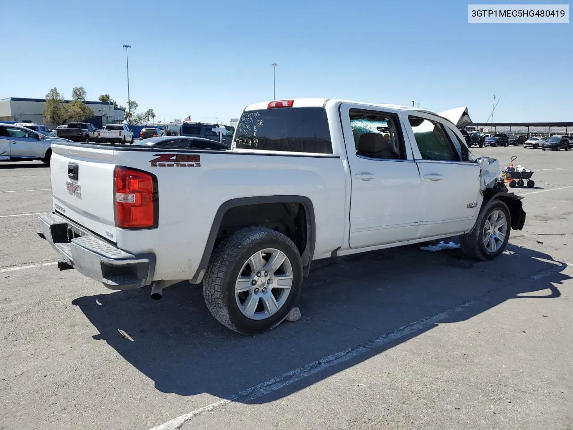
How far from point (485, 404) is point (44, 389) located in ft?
9.25

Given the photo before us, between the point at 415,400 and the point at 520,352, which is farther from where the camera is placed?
the point at 520,352

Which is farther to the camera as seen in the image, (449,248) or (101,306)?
(449,248)

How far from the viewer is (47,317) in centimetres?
405

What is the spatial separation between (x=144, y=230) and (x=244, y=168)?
90 centimetres

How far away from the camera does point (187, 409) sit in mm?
2770

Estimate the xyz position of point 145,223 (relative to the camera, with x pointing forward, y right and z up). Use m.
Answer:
(3.15, -0.98, -0.06)

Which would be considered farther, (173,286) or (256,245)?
(173,286)

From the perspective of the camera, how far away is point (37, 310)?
4180 mm

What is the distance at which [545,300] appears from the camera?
486cm

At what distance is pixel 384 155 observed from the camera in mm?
4969

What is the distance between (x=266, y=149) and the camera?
17.1 ft

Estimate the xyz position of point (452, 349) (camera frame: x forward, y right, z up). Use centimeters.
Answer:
(362, 132, -107)

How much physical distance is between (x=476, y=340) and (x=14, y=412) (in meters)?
3.38

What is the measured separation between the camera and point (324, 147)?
177 inches

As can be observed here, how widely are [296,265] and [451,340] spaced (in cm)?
143

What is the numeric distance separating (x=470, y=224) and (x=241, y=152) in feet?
11.8

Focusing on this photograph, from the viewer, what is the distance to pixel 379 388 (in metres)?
3.05

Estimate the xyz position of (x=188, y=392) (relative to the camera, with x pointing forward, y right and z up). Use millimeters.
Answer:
(2963, -638, -1149)

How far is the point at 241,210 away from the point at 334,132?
1.24 meters

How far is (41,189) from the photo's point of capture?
11680 millimetres

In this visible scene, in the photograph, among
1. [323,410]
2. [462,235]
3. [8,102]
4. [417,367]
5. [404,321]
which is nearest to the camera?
[323,410]

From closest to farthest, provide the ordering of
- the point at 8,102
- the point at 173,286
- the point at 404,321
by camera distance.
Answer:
1. the point at 404,321
2. the point at 173,286
3. the point at 8,102
